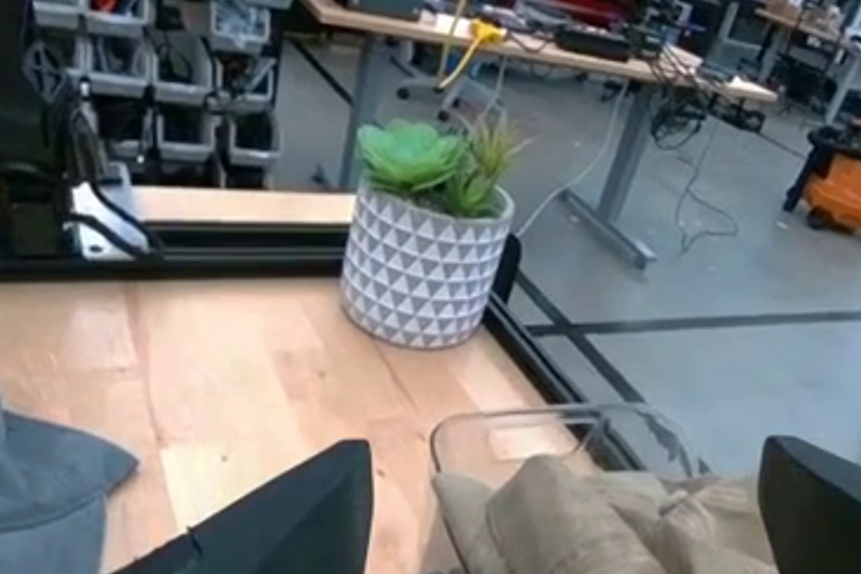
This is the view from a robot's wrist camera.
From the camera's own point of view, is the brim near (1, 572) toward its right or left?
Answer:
Left
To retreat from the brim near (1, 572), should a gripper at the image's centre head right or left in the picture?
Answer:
Right
